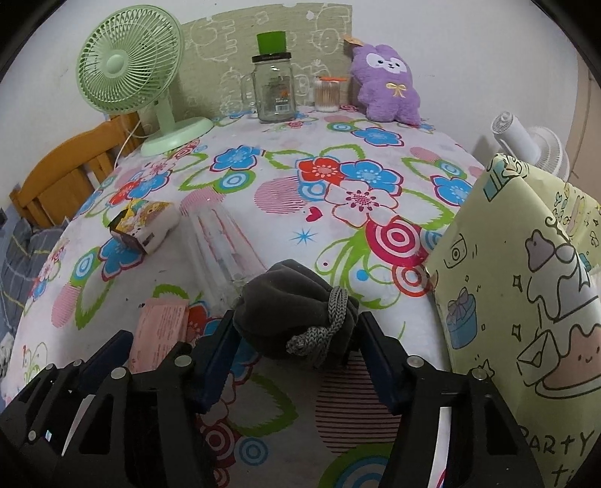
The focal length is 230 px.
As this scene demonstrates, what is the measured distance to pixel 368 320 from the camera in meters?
0.10

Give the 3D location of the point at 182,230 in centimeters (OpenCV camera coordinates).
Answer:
(-10.8, -2.5, 19.6)

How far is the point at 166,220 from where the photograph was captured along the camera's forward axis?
187 mm

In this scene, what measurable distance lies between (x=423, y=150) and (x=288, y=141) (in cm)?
20.5

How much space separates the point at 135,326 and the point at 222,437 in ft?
0.33

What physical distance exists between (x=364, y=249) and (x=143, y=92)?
41.4 cm

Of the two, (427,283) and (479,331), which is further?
(427,283)

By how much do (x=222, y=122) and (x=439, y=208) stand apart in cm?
46.0

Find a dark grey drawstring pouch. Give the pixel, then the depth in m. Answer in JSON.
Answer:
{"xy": [297, 312], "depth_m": 0.093}

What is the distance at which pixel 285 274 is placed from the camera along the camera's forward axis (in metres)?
0.11

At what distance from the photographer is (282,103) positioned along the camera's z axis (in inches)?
13.73

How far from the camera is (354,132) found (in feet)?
1.07

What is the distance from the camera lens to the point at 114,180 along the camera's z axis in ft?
1.03

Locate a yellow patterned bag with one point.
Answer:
(526,300)

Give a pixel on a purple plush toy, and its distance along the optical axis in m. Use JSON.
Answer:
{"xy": [387, 83], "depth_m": 0.328}

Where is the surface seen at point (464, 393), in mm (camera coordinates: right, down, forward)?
(56, 46, 53)

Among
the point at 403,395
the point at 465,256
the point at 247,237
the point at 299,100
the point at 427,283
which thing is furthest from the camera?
the point at 299,100

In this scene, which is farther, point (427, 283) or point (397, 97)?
point (397, 97)

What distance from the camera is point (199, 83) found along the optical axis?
40.1 cm

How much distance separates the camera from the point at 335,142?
298 millimetres
